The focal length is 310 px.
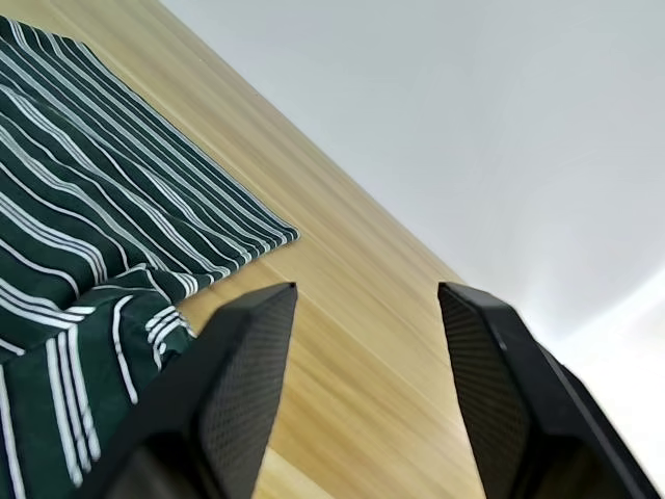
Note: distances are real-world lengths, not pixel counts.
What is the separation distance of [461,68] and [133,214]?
0.579 m

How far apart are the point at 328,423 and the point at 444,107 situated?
577mm

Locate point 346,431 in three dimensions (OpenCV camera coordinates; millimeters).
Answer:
(7, 117, 227)

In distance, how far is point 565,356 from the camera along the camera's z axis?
0.735 meters

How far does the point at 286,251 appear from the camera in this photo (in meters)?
0.348

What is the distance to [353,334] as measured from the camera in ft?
1.042

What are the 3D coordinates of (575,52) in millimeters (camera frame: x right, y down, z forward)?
(399, -365, 522)

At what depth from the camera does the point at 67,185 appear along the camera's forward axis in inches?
8.18

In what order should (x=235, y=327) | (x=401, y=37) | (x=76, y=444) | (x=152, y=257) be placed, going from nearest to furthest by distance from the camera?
(x=235, y=327), (x=76, y=444), (x=152, y=257), (x=401, y=37)

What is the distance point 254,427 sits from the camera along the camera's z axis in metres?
0.074

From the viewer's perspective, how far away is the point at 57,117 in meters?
0.251

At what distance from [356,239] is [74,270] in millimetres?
388

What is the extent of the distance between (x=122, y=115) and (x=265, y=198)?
0.162 m

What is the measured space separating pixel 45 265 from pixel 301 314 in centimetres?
17.8

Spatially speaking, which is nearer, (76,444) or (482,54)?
(76,444)

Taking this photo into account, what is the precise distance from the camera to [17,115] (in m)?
0.225

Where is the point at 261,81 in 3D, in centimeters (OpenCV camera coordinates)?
(-14.5, -35.9, 60.3)

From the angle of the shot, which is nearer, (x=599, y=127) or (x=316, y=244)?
(x=316, y=244)

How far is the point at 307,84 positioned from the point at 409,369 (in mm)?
541

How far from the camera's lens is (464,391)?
0.263 feet

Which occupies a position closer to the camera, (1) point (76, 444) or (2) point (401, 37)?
(1) point (76, 444)

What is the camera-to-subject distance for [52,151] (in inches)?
8.85

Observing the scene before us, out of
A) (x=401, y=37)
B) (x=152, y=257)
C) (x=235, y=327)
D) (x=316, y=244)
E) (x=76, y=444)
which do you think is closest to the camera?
(x=235, y=327)
